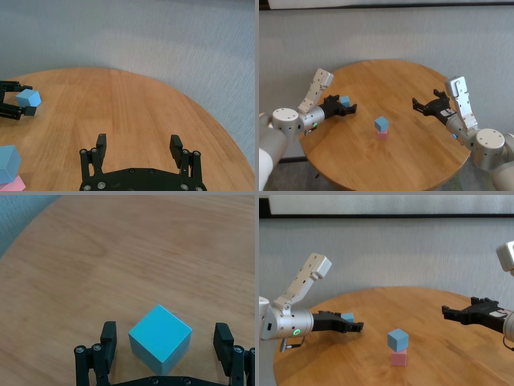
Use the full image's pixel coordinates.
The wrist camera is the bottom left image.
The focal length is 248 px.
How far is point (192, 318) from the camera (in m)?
0.20
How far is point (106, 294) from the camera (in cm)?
21.7
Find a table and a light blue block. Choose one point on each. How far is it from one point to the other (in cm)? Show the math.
Table: at (203, 226), depth ≈ 27.3 cm
Light blue block: at (160, 339), depth ≈ 15.6 cm
Offset across the image ≈ 10.5 cm
Depth offset = 27.3 - 15.6 = 11.7 cm
Total distance = sqrt(offset across the image^2 + depth offset^2) = sqrt(10.5^2 + 11.7^2) = 15.7 cm
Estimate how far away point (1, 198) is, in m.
0.30
